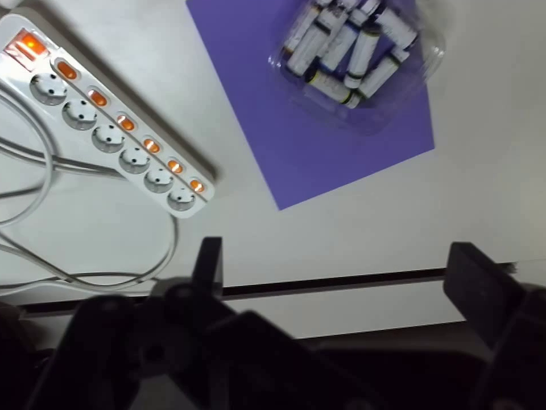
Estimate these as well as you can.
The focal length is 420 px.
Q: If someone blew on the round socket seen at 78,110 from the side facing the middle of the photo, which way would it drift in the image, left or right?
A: left
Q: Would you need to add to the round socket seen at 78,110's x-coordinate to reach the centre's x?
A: yes
